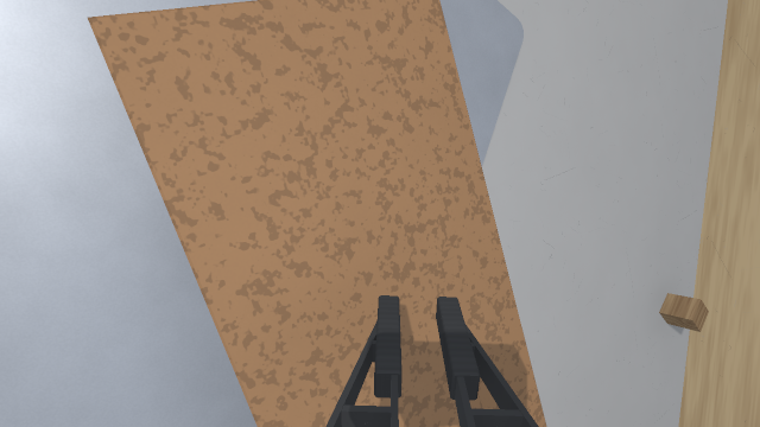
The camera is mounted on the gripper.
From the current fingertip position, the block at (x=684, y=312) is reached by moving 23.2 centimeters to the right, 11.3 centimeters down and 16.1 centimeters forward.
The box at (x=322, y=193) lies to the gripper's left.
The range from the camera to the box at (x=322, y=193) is 12.6 centimeters.
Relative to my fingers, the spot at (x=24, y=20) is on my left.
